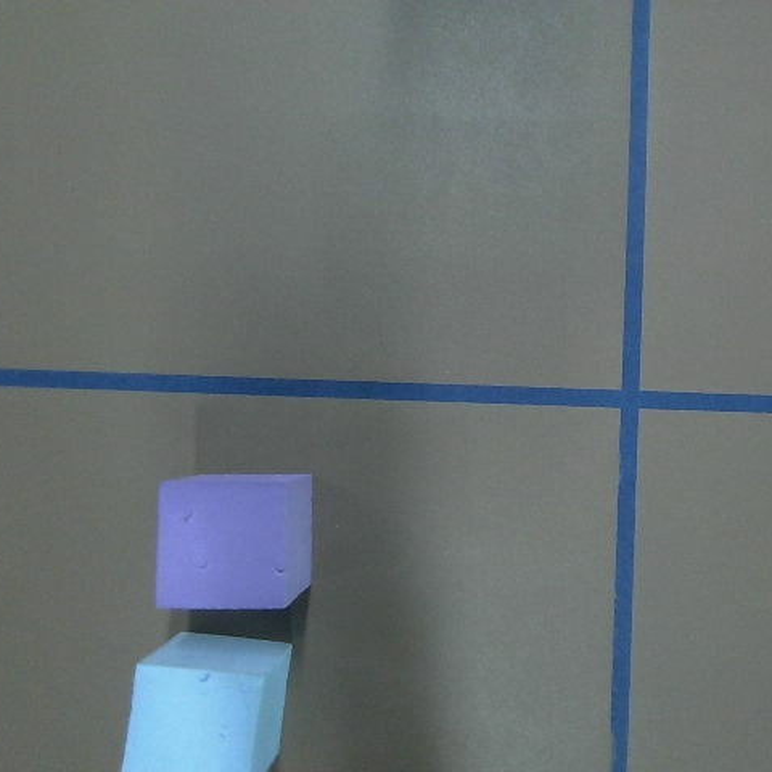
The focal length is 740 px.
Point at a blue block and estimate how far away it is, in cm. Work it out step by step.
Position in the image: (209, 692)
Edges: (133, 698), (281, 717)
Size in pixels = sqrt((281 - 133)**2 + (717 - 698)**2) = 149 px
True size ~ 7.5 cm
Depth = focal length * true size / size in pixels = 740 * 7.5 / 149 = 37.2 cm
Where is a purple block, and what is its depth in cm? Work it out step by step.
Position in the image: (234, 531)
Edges: (234, 475), (234, 608)
Size in pixels = 608 - 475 = 133 px
True size ~ 6.2 cm
Depth = focal length * true size / size in pixels = 740 * 6.2 / 133 = 34.5 cm
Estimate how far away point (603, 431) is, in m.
0.415
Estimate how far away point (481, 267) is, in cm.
42.0
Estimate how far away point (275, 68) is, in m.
0.427
